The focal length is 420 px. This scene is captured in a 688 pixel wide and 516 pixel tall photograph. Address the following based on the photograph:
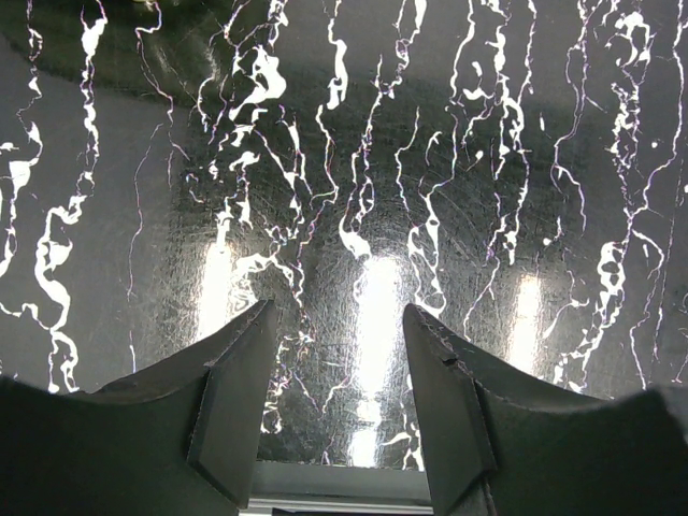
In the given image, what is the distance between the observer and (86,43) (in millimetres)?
295

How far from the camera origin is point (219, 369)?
87 mm

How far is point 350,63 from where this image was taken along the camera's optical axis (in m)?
0.317

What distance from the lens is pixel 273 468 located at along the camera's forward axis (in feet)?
1.060

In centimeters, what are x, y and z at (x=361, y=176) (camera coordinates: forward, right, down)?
(32.1, 1.2, -6.5)

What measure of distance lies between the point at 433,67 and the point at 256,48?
0.446 ft

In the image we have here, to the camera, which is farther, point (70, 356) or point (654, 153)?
point (654, 153)

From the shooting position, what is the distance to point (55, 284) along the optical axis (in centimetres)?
29.9

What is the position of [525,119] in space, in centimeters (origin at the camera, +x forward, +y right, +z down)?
(33.5, 14.4, -11.4)

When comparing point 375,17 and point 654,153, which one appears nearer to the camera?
point 375,17

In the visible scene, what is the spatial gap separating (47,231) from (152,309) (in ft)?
0.299

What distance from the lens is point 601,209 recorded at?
1.132 ft

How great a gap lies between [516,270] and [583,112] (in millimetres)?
141

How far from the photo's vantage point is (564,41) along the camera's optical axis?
336mm

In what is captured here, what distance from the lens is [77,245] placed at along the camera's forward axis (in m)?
0.300

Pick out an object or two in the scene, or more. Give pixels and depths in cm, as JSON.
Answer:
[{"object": "marbled black mat", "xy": [355, 161], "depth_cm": 32.0}]

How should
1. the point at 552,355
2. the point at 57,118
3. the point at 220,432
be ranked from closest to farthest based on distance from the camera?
the point at 220,432 < the point at 57,118 < the point at 552,355

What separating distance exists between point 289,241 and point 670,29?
1.184 ft
